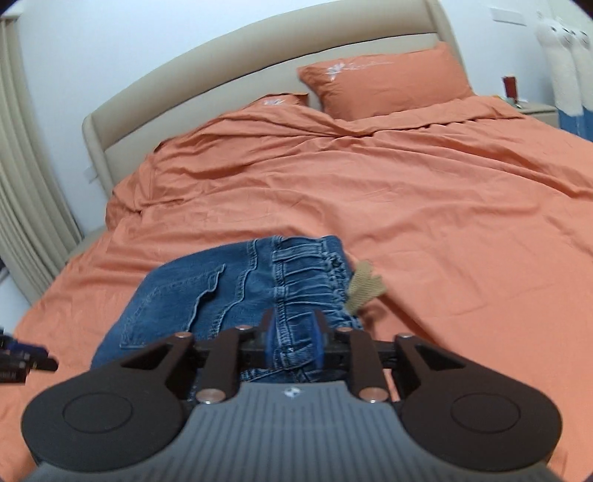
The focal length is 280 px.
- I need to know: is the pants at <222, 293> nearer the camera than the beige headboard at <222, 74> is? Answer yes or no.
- yes
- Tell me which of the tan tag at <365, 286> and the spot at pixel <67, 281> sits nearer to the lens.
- I'd say the tan tag at <365, 286>.
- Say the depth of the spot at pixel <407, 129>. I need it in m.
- Looks like 0.691 meters.
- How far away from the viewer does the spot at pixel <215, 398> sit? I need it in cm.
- Approximately 5.5 centimeters.
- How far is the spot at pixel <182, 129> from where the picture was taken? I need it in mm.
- Around 1074 millimeters.
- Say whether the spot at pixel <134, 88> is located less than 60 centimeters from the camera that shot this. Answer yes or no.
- no
